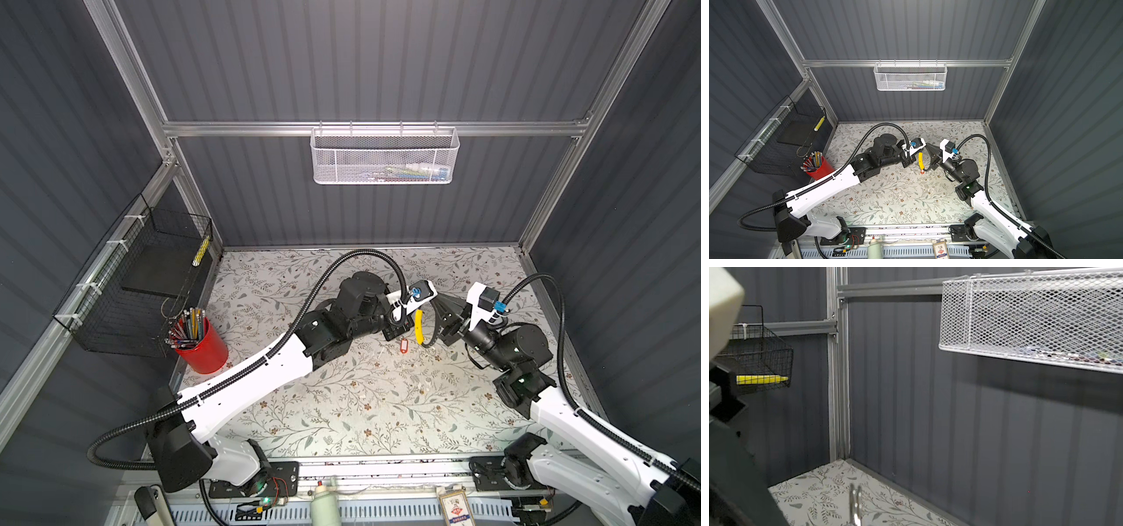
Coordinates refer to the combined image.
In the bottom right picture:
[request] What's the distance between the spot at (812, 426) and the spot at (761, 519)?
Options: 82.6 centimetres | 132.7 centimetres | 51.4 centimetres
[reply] 82.6 centimetres
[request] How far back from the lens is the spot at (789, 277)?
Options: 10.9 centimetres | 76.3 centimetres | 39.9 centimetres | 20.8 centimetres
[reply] 76.3 centimetres
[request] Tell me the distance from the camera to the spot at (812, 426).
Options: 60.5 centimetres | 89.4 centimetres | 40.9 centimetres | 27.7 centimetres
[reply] 89.4 centimetres
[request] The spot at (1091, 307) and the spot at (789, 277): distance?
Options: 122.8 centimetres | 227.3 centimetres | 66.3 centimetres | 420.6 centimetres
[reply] 66.3 centimetres
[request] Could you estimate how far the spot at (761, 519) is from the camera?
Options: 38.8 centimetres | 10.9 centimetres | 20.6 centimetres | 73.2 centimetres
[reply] 10.9 centimetres
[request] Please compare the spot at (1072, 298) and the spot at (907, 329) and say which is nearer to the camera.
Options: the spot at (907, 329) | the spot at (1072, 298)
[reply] the spot at (1072, 298)
